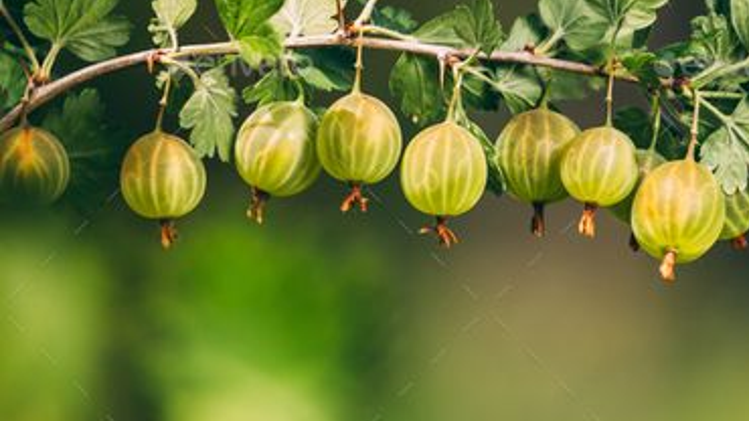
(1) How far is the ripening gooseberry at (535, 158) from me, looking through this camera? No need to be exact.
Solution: Approximately 35 cm.
